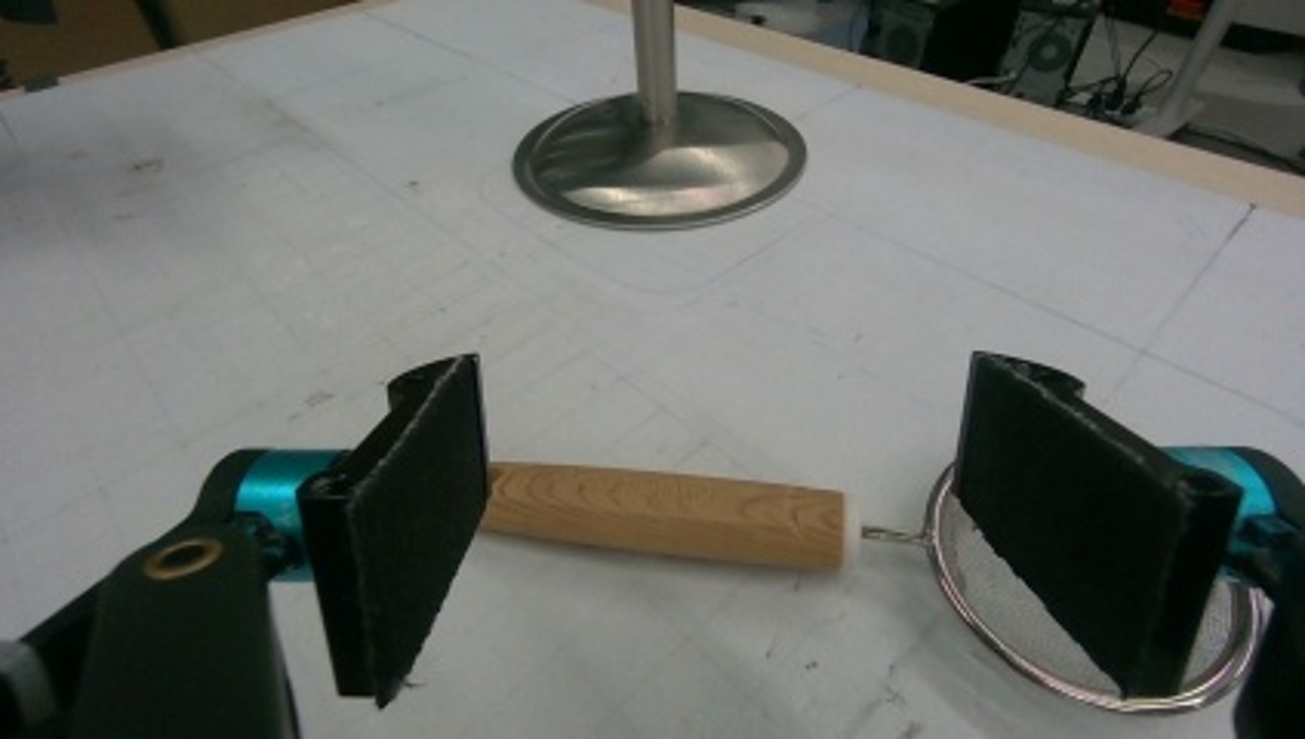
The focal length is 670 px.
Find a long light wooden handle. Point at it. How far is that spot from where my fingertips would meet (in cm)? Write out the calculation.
Where the fingertips would meet: at (704, 407), depth ≈ 11.2 cm
Long light wooden handle: at (617, 509), depth ≈ 16.8 cm
Forward = object depth − fingertip depth = 16.8 − 11.2 = 5.6 cm
Right of the fingertips ≈ -1.7 cm
Down from the fingertips ≈ 2.9 cm
Total distance = √(forward² + right² + down²) = √(5.6² + (-1.7)² + 2.9²) = 6.5 cm
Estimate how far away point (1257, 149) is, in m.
1.58
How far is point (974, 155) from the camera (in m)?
0.33
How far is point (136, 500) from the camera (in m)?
0.20
